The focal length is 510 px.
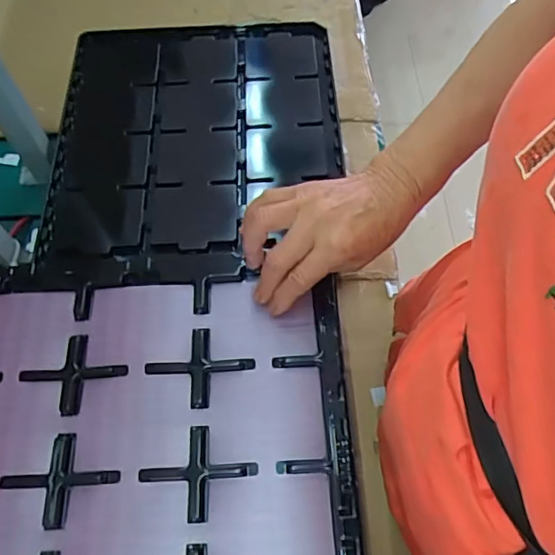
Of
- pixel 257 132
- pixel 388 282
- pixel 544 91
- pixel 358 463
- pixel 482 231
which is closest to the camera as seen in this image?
pixel 544 91

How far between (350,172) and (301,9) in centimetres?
33.0

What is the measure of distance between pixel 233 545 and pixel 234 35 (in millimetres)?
632

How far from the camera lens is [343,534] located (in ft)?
1.172

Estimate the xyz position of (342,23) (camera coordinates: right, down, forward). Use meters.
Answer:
(0.098, -0.384, 0.776)

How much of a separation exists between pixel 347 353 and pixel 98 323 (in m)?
0.249

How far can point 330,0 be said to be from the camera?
79.6 cm

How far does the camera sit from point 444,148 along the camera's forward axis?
39.9cm

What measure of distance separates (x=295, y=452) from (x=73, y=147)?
1.550 feet

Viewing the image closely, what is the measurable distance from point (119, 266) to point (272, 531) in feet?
0.829

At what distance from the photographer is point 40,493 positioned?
1.260 ft

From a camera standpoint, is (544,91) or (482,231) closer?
(544,91)

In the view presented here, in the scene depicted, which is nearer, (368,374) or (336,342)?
(336,342)

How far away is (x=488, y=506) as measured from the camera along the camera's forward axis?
269 millimetres

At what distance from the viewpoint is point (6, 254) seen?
1.795ft

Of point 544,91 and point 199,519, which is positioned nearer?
point 544,91

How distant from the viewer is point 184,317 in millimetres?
440

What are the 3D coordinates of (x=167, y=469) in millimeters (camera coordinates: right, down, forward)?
(-83, 145, 387)

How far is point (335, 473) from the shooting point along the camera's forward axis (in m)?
0.376

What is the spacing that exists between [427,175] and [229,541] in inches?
12.22

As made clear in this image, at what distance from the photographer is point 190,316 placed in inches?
17.37

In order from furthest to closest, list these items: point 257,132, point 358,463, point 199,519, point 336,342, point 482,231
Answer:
point 257,132 > point 358,463 > point 336,342 > point 199,519 > point 482,231

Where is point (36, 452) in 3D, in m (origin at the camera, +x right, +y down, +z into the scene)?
(-0.186, 0.135, 0.396)
